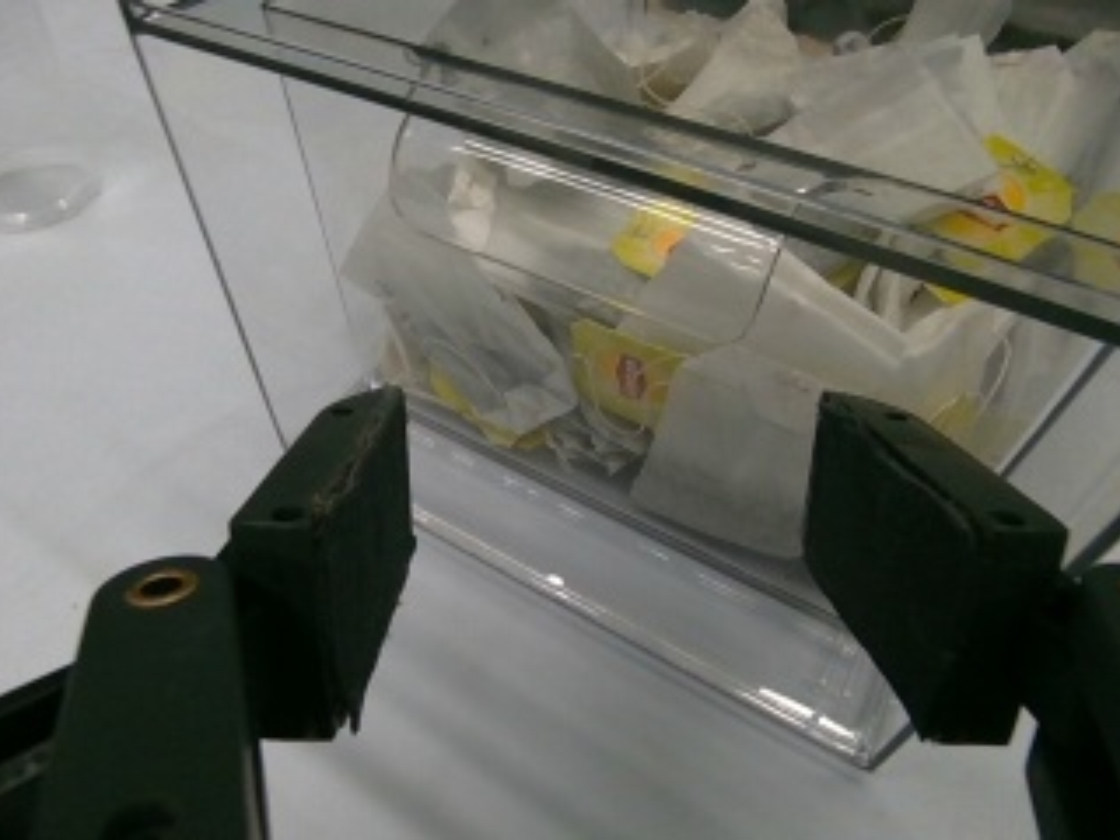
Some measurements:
Q1. Please provide the camera-relative position of the yellow tag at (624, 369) as an (x, y, z) triple in centimetres, using the convention x right, y down, z forward.
A1. 1.5, -1.0, 14.6

